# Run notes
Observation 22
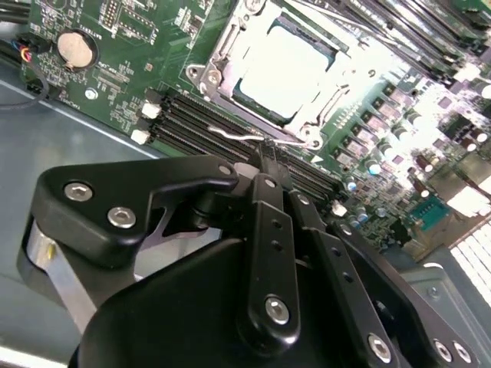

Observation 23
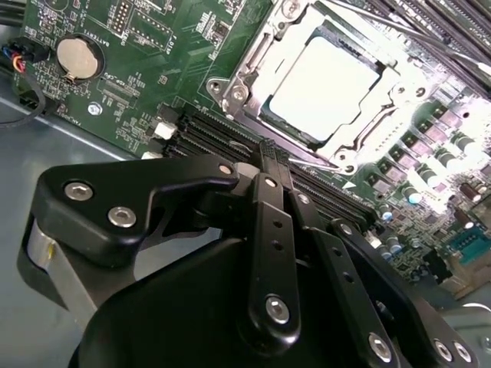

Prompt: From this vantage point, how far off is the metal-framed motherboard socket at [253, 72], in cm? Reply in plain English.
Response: Looks like 15.3 centimetres.

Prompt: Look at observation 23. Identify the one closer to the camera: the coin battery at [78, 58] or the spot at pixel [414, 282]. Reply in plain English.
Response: Looks like the coin battery at [78, 58].

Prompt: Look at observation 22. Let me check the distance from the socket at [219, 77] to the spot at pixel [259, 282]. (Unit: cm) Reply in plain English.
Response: approx 14.5 centimetres

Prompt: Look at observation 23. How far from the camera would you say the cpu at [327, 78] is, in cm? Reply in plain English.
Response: It's 15.1 centimetres away.

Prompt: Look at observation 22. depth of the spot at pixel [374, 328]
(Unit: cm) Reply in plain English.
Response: I'd say 6.9 centimetres.

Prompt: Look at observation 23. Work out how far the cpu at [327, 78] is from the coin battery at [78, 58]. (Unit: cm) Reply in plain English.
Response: Just about 12.5 centimetres.

